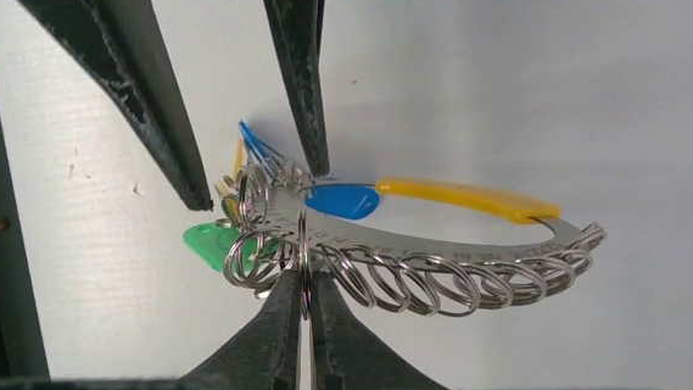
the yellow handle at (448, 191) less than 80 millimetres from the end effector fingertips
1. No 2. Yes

1. No

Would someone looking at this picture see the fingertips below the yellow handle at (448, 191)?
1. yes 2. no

1. yes

